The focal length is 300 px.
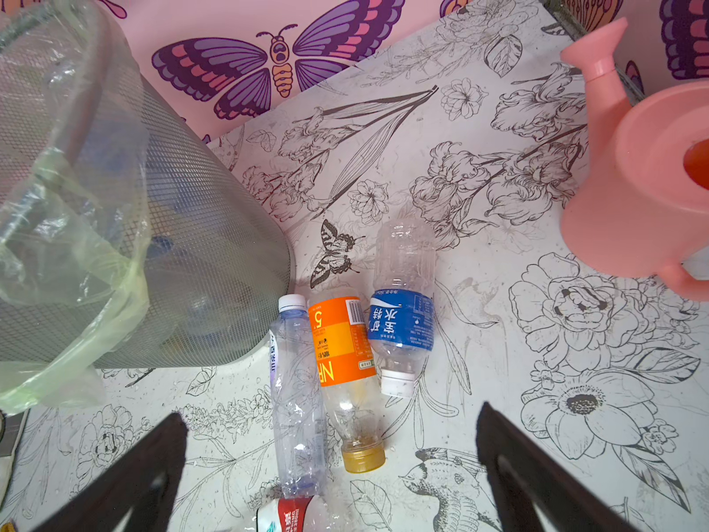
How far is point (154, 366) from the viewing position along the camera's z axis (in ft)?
0.937

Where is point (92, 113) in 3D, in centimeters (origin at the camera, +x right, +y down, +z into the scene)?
(-13.3, -7.2, 14.0)

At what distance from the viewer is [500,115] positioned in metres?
0.389

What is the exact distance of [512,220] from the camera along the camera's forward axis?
34.6cm

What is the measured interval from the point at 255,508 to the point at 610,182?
1.433ft

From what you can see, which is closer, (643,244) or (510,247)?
(643,244)

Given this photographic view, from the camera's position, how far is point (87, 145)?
5.42 inches

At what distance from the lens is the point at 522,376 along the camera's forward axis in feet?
0.980

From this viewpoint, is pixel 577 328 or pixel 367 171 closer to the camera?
pixel 577 328

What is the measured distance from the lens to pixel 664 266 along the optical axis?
0.274 meters

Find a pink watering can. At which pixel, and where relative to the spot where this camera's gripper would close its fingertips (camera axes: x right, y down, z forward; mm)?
(671, 185), offset (207, -97, 110)

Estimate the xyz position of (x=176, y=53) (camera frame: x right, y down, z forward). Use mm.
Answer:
(-265, -294, 419)

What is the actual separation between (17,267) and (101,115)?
8.0 centimetres

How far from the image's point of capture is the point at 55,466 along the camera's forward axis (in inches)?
16.37

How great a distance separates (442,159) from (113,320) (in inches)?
14.80

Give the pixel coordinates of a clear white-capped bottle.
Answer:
(297, 395)

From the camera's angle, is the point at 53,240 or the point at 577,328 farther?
the point at 577,328

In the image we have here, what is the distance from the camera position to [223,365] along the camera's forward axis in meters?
0.392
